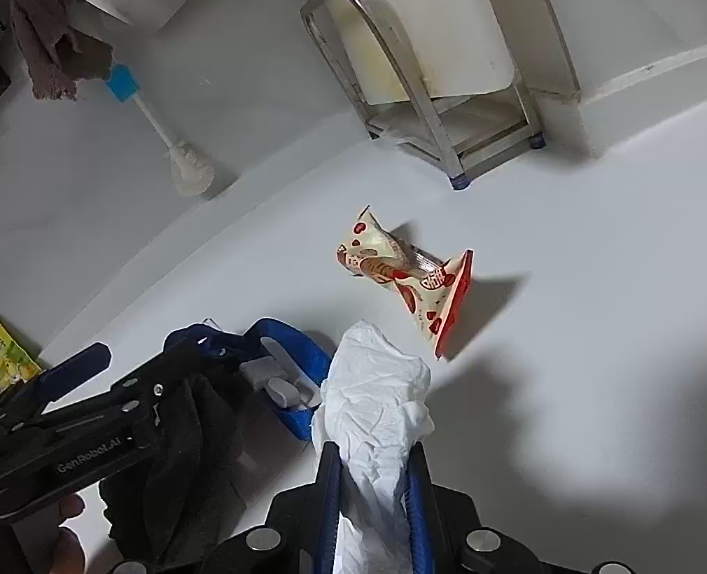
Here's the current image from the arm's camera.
viewer distance to the crumpled tissue at pixel (377, 414):
107 millimetres
the spot at (281, 206) distance from viewpoint:
440 millimetres
how much farther the spot at (627, 145) is than the counter at pixel (684, 274):
89 millimetres
further back: the spot at (553, 510) or the spot at (654, 300):
the spot at (654, 300)
